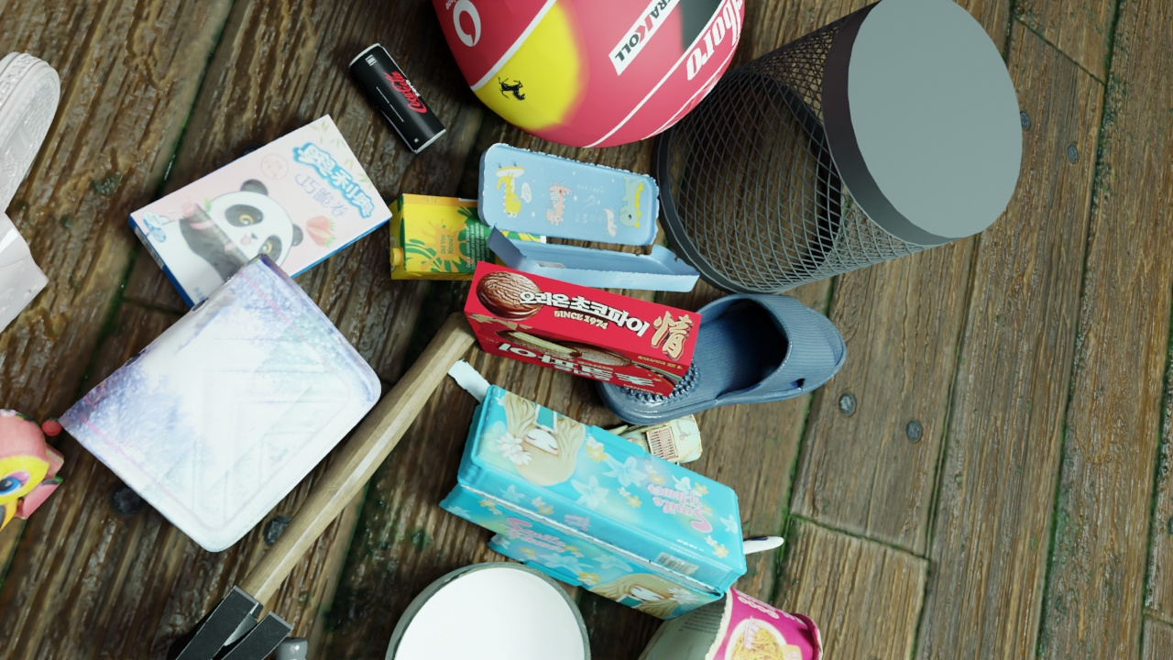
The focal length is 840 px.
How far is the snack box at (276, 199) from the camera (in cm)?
59.5
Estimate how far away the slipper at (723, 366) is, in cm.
73.1
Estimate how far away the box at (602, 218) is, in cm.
67.6
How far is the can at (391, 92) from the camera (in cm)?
64.7
